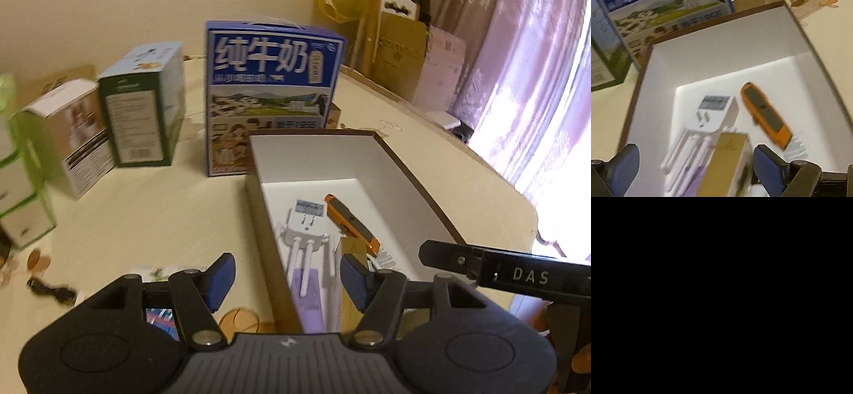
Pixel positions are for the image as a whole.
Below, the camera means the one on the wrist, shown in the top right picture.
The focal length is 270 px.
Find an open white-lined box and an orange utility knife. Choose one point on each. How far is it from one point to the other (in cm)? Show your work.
Open white-lined box: at (823, 66), depth ≈ 27.8 cm
Orange utility knife: at (765, 115), depth ≈ 38.1 cm
Gap across the image ≈ 7.7 cm
Depth gap = 38.1 − 27.8 = 10.3 cm
Total distance = √(gap across the image² + depth gap²) = √(7.7² + 10.3²) = 12.9 cm
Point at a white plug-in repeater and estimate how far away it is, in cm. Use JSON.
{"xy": [713, 113], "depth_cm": 39.8}
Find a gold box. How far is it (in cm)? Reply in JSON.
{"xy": [722, 178], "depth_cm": 28.5}
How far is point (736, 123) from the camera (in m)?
0.42
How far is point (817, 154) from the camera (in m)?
0.32
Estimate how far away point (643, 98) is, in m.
0.38
